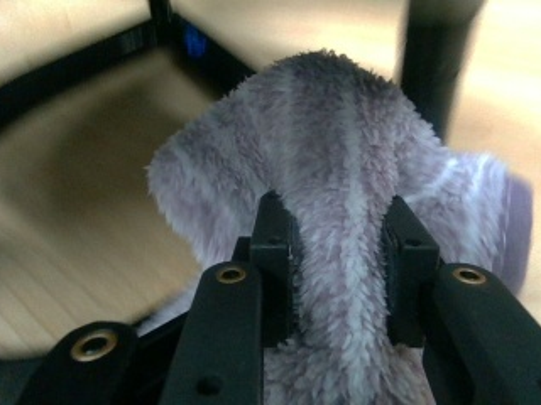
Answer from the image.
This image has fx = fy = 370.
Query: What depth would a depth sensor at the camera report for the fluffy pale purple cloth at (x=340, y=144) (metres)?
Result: Maybe 0.094 m.
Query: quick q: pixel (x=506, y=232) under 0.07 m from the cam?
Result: no
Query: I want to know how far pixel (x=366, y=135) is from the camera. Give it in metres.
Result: About 0.094 m from the camera.
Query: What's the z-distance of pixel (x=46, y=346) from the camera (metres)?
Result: 0.148 m.
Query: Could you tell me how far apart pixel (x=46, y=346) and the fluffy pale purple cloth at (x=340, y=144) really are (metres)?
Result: They're about 0.138 m apart.
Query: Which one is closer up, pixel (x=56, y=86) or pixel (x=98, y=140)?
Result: Pixel (x=98, y=140) is nearer the lens.
